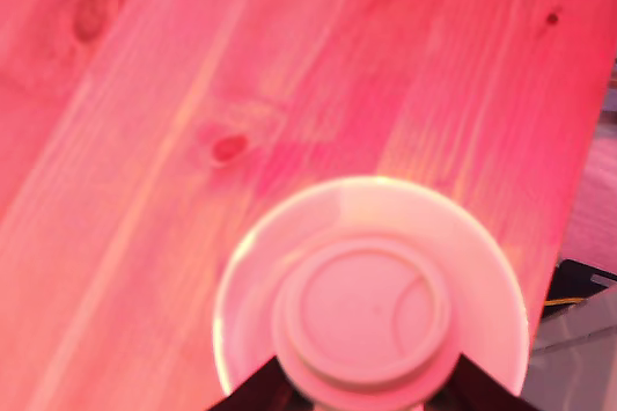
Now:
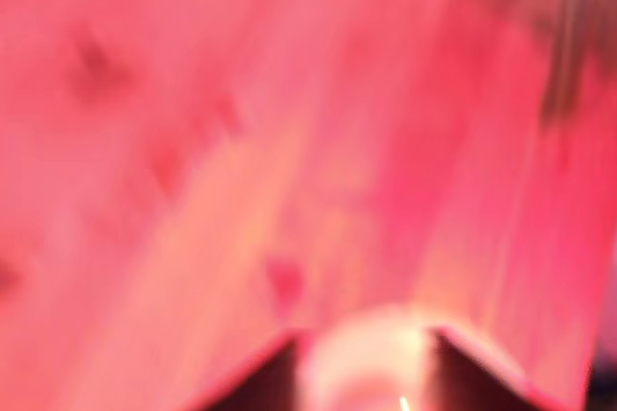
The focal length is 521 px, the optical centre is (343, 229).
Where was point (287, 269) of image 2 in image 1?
[227, 129]
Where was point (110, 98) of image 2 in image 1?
out of view
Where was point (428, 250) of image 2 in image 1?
[392, 111]
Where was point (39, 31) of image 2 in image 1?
out of view
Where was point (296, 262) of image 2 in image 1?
[238, 121]
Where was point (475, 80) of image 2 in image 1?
out of view
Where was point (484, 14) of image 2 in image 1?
out of view
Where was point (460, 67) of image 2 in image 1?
out of view
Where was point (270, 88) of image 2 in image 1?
out of view
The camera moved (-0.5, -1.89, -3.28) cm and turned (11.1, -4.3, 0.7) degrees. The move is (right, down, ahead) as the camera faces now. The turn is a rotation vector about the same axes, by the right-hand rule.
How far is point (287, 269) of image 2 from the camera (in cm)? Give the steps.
Match in image 1: (227, 129)
Lens distortion: small
With the camera's turn undone = (227, 129) rotated by (-11.1, 4.3, -0.7) degrees = (269, 233)
Disparity in y = 233 − 269 = -36 px
Pixels from centre = 233 − 229 = 4 px
Depth = (focal length × move down − pixels from centre × move ahead) ÷ disparity = (521 × (-1.89) − 4 × (-3.28)) ÷ (-36) = (-984.69 − (-13.12)) ÷ (-36) = -971.57 ÷ (-36) = 27.0 cm
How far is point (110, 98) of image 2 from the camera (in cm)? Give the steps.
Match in image 1: out of view, so can't triangulate
Estimated depth ≈ 32.1 cm
